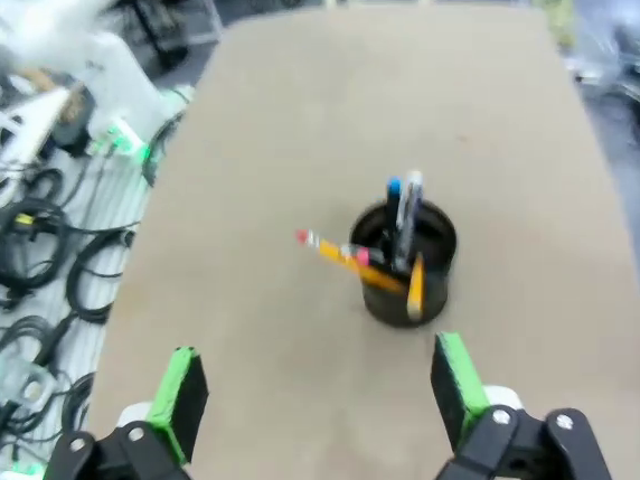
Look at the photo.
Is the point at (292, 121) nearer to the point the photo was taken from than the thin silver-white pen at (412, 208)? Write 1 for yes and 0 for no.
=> 0
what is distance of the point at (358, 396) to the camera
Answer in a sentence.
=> From the viewpoint of this photo, the point at (358, 396) is 13.4 inches away.
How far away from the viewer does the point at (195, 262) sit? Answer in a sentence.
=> The camera is separated from the point at (195, 262) by 17.5 inches.
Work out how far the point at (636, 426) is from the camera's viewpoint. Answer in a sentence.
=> From where the picture was taken, the point at (636, 426) is about 10.3 inches away.
